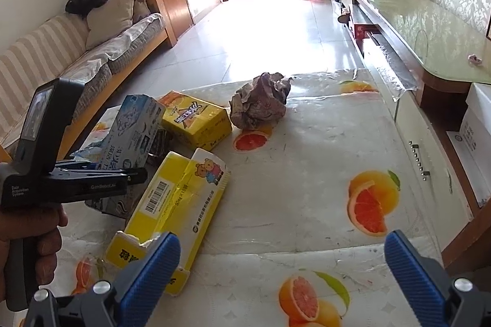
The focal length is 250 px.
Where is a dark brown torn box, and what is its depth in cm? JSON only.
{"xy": [260, 101], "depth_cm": 30.0}
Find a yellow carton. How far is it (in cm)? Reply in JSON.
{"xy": [181, 199], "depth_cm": 20.8}
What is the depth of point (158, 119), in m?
0.271
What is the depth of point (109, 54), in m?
1.191
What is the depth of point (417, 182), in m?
0.224
